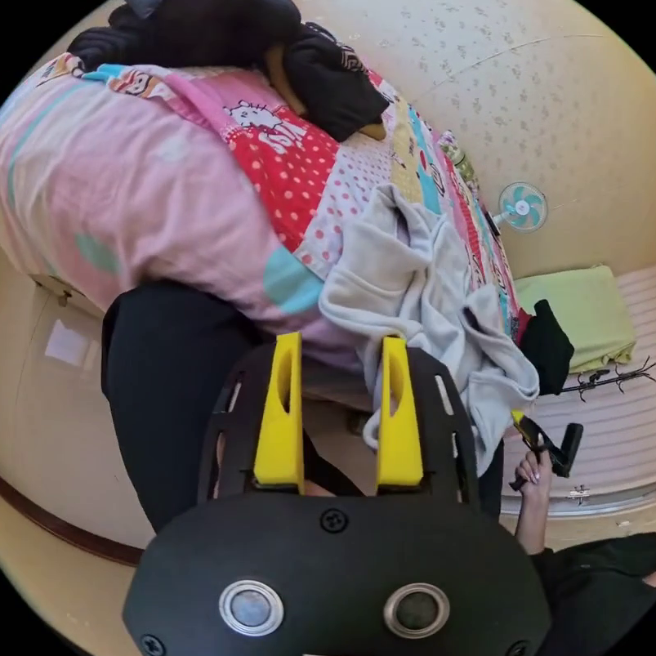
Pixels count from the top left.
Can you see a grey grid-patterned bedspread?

no

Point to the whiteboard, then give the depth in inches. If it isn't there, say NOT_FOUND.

NOT_FOUND

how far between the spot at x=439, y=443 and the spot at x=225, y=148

10.2 inches

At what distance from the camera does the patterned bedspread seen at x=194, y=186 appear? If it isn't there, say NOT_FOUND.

6.1 inches

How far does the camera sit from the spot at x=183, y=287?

7.4 inches

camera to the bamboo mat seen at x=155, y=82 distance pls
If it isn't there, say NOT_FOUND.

NOT_FOUND

